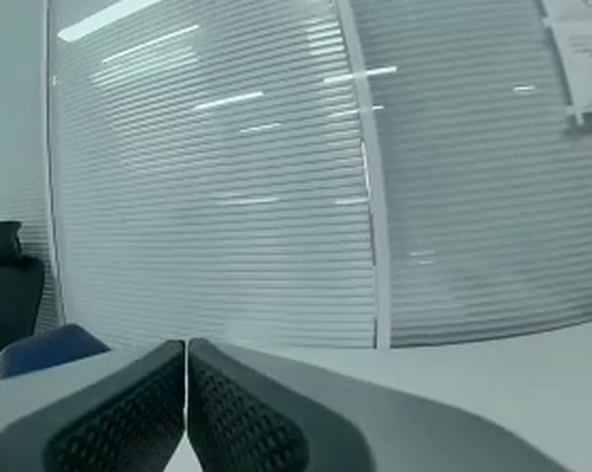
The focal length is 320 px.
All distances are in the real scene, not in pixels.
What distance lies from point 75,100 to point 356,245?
3.218 feet

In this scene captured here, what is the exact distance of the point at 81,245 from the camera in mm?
912

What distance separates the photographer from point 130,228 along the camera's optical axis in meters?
0.874

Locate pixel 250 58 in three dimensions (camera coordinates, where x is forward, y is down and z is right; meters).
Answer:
(0.756, -0.456, -0.098)

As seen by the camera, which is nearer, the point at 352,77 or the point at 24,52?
the point at 352,77

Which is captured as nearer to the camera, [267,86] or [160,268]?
[267,86]

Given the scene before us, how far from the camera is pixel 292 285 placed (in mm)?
826

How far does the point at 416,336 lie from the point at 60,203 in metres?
1.144

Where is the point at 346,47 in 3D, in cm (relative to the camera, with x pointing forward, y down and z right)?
(72.3, -44.3, 14.1)

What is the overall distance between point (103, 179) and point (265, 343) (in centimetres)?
68.7

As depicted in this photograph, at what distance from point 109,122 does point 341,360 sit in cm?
92.9

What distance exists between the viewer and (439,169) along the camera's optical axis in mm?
740

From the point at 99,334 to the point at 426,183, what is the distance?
1073mm

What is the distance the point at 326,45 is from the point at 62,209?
3.200 ft

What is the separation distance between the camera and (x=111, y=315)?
0.929m

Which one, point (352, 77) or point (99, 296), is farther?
point (99, 296)

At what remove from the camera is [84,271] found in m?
0.925

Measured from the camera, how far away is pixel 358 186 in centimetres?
77.1

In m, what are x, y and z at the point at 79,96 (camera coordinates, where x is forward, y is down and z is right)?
(0.838, -0.461, -0.695)

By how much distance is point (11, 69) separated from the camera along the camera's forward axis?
85.9 centimetres

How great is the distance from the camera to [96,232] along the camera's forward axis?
0.896 meters
